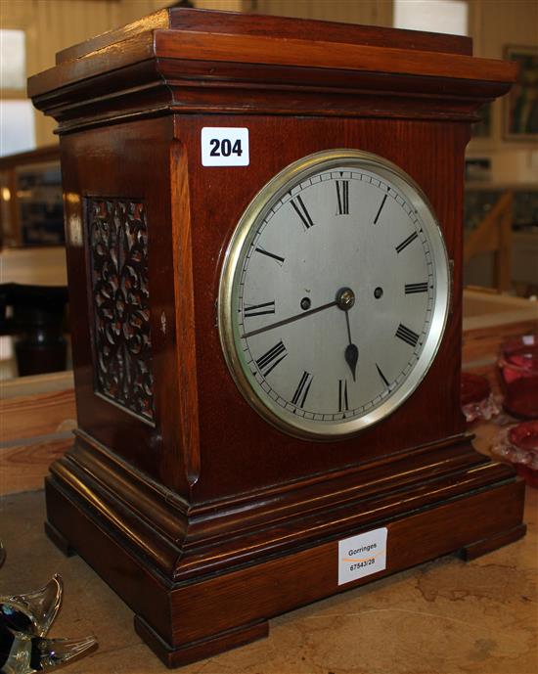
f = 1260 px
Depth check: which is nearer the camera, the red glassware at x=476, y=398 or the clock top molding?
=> clock top molding
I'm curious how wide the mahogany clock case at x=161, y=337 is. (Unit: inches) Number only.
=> 11.2
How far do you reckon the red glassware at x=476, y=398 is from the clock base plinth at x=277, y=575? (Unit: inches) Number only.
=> 18.6
